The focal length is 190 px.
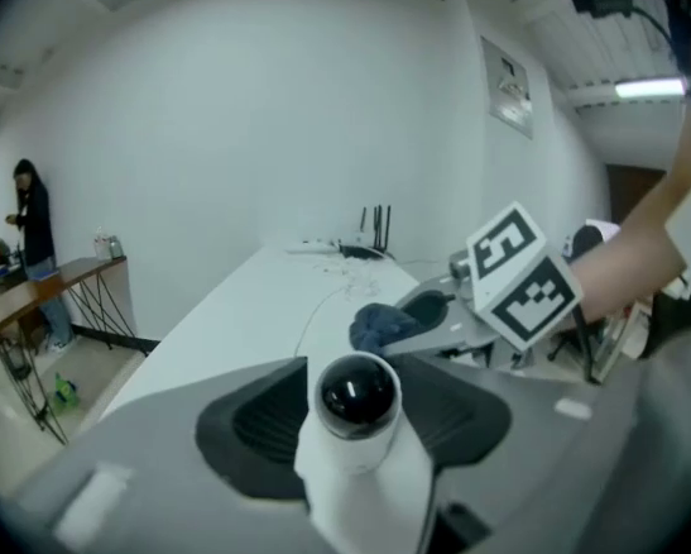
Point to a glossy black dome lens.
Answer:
(359, 395)

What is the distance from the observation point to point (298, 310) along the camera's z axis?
0.399m

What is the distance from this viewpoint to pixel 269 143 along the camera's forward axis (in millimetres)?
735

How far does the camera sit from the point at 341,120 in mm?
749

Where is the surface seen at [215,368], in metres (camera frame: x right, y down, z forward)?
(-0.188, 0.136, 0.233)

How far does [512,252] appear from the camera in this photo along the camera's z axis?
10.0 centimetres

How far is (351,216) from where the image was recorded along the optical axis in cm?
94.2

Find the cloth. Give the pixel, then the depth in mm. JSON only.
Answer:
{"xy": [383, 324], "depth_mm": 205}

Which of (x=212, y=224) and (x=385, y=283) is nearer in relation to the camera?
(x=385, y=283)

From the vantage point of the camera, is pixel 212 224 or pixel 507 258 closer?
pixel 507 258

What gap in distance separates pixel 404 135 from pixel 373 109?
0.212 m

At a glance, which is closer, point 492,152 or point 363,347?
point 363,347

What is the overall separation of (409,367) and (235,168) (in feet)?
3.353

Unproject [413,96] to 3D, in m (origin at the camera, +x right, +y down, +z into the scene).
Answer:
(0.366, -0.949, 0.731)

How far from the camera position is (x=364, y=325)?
0.215 metres

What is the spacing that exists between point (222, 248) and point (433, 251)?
119.5cm

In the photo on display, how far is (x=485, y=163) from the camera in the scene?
747 millimetres

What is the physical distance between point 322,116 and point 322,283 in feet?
2.636

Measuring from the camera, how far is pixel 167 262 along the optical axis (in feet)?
2.725
